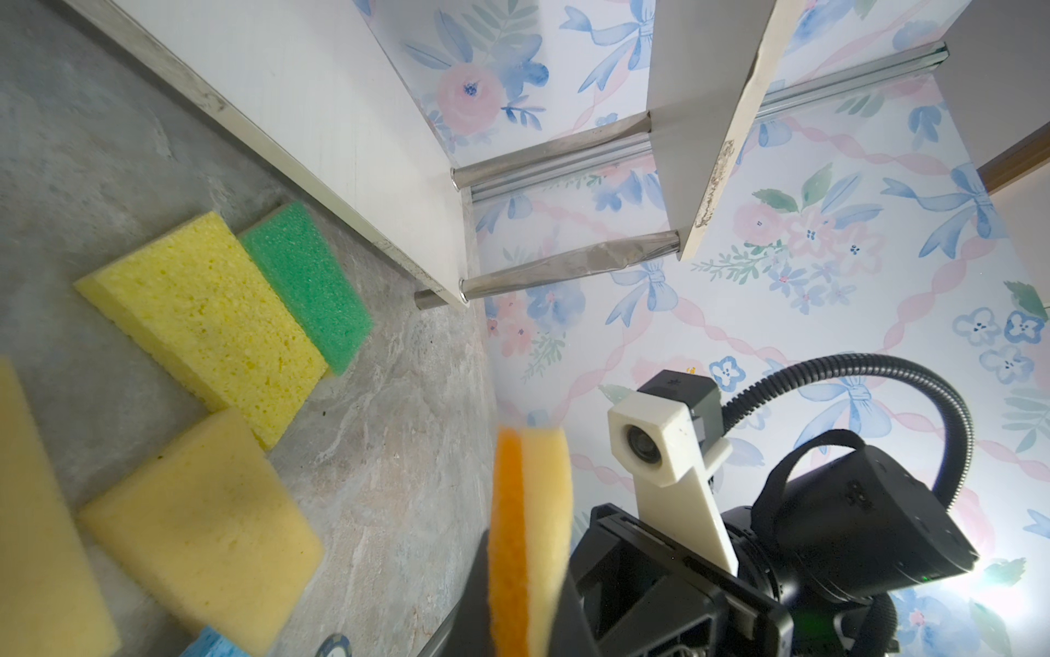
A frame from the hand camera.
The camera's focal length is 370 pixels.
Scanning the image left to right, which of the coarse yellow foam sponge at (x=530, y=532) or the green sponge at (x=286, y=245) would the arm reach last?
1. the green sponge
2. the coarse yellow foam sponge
2
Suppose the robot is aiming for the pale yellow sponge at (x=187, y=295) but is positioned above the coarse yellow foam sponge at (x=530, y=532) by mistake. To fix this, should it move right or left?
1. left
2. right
1
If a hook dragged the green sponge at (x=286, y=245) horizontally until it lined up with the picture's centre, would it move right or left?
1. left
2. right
2
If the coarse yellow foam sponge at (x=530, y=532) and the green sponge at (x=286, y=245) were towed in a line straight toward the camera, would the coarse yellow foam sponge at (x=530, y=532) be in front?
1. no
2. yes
2
